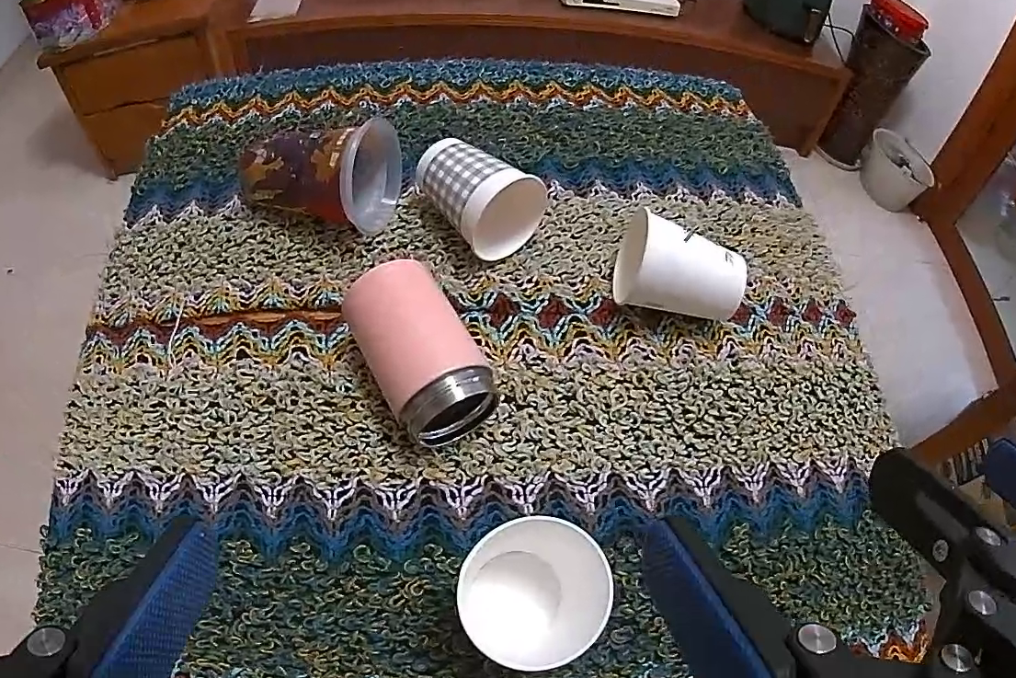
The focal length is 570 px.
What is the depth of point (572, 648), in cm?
23.7
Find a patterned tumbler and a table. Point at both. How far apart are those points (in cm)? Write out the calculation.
Patterned tumbler: at (324, 173), depth ≈ 38.4 cm
Table: at (257, 411), depth ≈ 37.2 cm
Difference across the image ≈ 17.3 cm
Depth difference = 38.4 − 37.2 = 1.2 cm
Total distance = √(difference across the image² + depth difference²) = √(17.3² + 1.2²) = 17.3 cm
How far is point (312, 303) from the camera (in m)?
0.409
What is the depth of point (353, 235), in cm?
43.8
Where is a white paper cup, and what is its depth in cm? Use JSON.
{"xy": [537, 594], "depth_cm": 30.3}
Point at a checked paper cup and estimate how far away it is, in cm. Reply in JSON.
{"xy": [481, 199], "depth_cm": 37.2}
